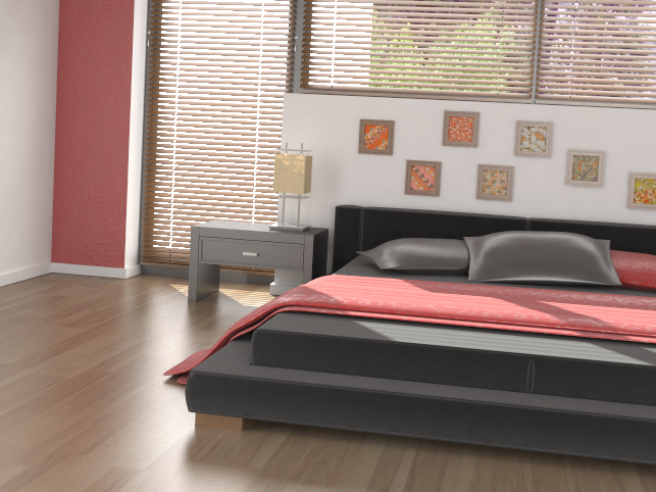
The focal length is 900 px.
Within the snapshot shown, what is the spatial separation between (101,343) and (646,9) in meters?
3.50

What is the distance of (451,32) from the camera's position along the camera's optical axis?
5.34 metres

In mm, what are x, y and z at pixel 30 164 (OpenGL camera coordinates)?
(-1794, 490, -5469)

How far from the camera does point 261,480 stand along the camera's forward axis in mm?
2578

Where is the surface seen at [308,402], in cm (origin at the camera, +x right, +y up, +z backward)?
(-6, -49, -289)

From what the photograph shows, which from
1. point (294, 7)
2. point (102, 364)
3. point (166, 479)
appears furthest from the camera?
point (294, 7)

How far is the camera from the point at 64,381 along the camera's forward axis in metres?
3.44

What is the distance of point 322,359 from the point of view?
9.93 ft

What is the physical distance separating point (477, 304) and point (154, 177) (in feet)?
9.82

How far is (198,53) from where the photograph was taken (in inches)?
223

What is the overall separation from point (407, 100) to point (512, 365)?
256 cm

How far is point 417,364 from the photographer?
2965 mm

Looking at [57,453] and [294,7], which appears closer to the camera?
[57,453]

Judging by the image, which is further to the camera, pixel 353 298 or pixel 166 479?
pixel 353 298

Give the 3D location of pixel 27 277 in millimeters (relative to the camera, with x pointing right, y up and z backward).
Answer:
(-1815, -185, -5518)

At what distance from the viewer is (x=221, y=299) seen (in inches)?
205

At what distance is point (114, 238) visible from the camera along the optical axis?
18.8ft

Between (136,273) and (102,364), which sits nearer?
(102,364)

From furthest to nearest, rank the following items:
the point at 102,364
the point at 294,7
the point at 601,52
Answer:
1. the point at 294,7
2. the point at 601,52
3. the point at 102,364

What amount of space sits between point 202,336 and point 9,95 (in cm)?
200

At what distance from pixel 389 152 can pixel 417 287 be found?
1488 mm

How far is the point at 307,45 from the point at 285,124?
1.87 ft

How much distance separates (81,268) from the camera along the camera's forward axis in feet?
18.9
